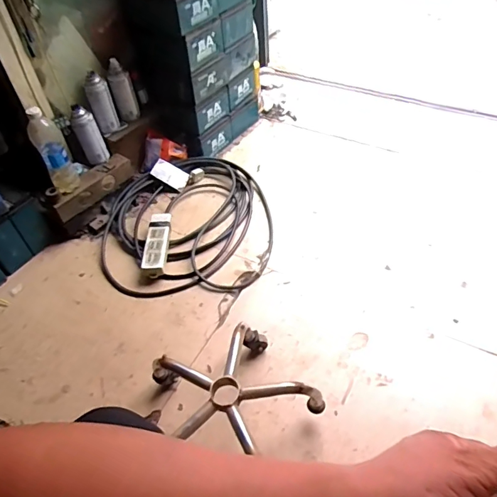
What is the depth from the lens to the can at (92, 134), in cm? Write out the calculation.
Opposite edges: (74, 105), (102, 164)
Physical size across the view ≈ 17.3 cm
Size in the image = √((102 - 74)² + (164 - 105)²) = 65 px
Focal length ≈ 440 px
Depth = focal length × physical size / size in the image = 440 × 17.3 / 65 = 117.1 cm
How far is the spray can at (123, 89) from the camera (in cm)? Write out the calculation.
Opposite edges: (111, 57), (133, 120)
Physical size across the view ≈ 18.5 cm
Size in the image = √((133 - 111)² + (120 - 57)²) = 67 px
Depth = focal length × physical size / size in the image = 440 × 18.5 / 67 = 121.5 cm
